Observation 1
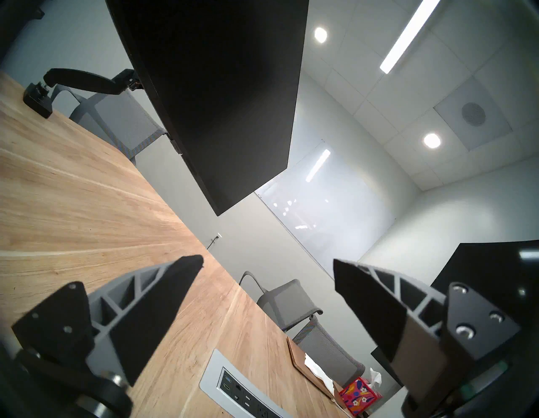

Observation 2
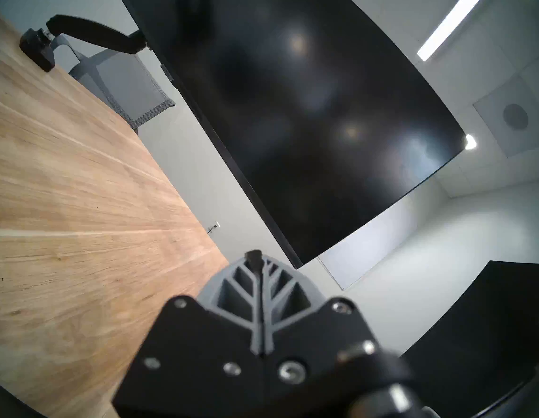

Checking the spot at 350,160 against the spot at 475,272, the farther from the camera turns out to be the spot at 475,272.
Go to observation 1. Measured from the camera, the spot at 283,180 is 8.9 ft away.
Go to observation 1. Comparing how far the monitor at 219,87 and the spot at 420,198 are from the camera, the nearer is the monitor at 219,87.
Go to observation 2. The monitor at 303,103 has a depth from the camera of 1.2 ft.
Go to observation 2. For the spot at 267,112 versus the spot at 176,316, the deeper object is the spot at 267,112.
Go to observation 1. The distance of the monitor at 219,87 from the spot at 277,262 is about 8.0 ft.
